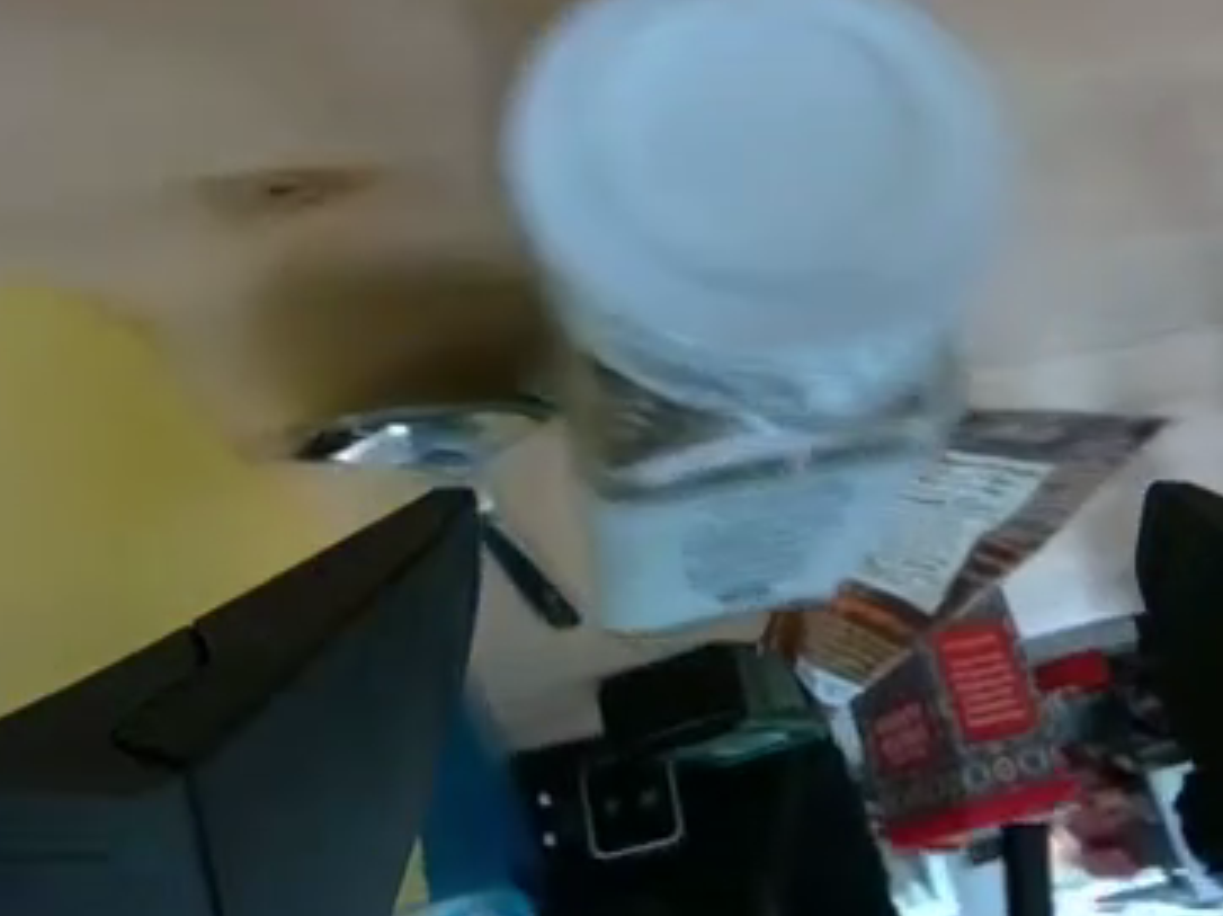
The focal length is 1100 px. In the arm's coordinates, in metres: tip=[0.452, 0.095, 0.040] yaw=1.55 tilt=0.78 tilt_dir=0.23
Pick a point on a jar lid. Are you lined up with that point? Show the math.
Jar lid: at (751, 113)
Where the gripper would land, going straight down: (787, 438)
Offset right in the image ≈ 0.001 m
Offset up in the image ≈ 0.029 m
Image right, in the arm's axes = (cos(yaw), sin(yaw)) = (cos(1.55), sin(1.55)) = (0.021, 1.000)
Image up, in the arm's axes = (-sin(yaw), cos(yaw)) = (-1.000, 0.021)
Move = offset right × image right + offset up × image up = 0.001 × (0.021, 1.000) + 0.029 × (-1.000, 0.021) = (-0.029, 0.002) m
Target = tip + move = (0.452, 0.095) + (-0.029, 0.002) = (0.423, 0.097) m
Distance to move = √((-0.029)² + 0.002²) = 0.029 m
Lined up (within 0.02 m)? 0.029 ≥ 0.02, so no
